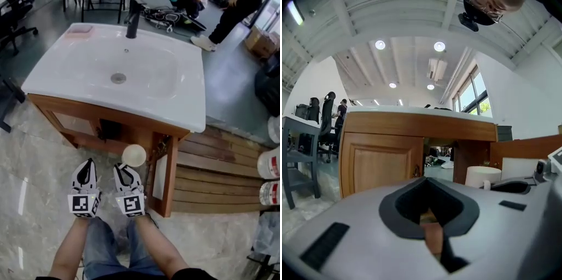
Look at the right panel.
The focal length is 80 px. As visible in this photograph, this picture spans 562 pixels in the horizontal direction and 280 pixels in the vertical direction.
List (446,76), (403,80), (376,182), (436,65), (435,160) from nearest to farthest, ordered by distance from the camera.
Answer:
(376,182) < (435,160) < (436,65) < (446,76) < (403,80)

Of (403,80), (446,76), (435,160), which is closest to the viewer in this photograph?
(435,160)

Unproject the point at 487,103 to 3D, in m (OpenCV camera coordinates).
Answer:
(2.579, -1.425, 2.576)

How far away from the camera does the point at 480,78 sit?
107.51 inches

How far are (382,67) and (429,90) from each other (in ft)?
13.584

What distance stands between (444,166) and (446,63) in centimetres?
535.9

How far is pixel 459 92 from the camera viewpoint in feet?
15.627

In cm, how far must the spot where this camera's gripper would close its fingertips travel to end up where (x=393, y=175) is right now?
15.2

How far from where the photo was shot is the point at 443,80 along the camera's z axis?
4.929 meters

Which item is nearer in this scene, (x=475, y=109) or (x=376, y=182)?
(x=376, y=182)

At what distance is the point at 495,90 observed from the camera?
1.763 m

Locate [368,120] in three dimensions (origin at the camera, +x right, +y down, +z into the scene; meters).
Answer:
(-0.167, -0.062, 0.231)

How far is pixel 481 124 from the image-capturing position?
0.250 m

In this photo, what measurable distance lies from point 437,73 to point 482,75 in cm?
308.3

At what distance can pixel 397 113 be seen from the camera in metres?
0.239

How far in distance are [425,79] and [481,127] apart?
6732 mm

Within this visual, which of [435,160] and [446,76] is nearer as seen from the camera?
[435,160]

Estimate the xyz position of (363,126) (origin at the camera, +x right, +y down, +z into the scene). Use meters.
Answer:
(-0.183, -0.041, 0.227)

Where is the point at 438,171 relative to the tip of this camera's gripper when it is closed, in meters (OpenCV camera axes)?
(0.260, 0.488, 1.234)

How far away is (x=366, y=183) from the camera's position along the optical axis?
0.210m

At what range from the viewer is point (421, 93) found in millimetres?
6468

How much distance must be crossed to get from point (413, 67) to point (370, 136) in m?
6.477

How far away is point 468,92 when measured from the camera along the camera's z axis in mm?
3793

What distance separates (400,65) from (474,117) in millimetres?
6570

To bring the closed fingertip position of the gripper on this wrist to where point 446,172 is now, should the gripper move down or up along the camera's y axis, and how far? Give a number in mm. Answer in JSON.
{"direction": "down", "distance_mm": 486}

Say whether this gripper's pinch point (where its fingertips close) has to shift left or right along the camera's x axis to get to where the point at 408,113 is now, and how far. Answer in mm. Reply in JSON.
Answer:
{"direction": "left", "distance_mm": 55}

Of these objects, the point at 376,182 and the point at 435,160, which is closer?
the point at 376,182
